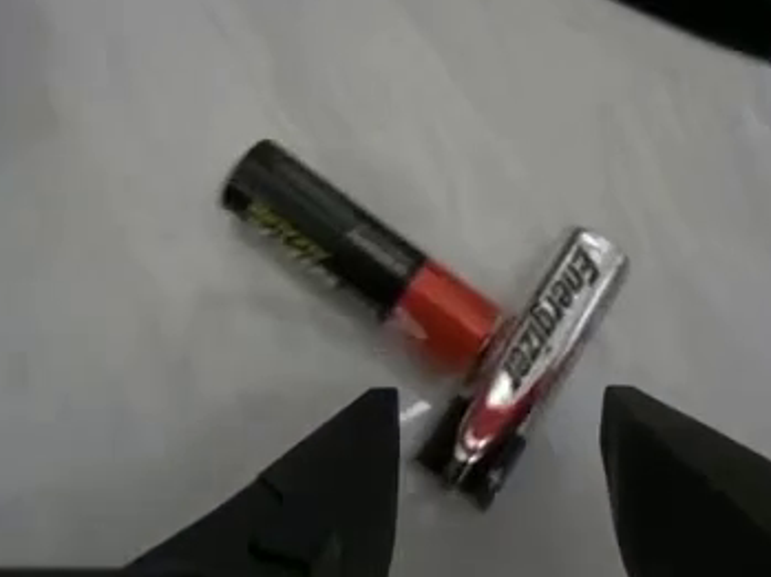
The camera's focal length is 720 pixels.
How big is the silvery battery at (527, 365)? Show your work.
Actual span ≈ 5.6 cm
Endpoints: (450, 486), (608, 239)
Apparent span = √((608 − 450)² + (486 − 239)²) = 293 px
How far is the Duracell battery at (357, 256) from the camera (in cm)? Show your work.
Actual span ≈ 5.2 cm
Endpoints: (235, 166), (483, 348)
Apparent span = √((483 − 235)² + (348 − 166)²) = 308 px
Distance = focal length × actual span ÷ apparent span = 720 × 5.2 ÷ 308 = 12.2 cm
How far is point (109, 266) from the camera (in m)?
0.126
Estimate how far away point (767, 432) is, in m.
0.143
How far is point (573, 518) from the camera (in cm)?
13.2
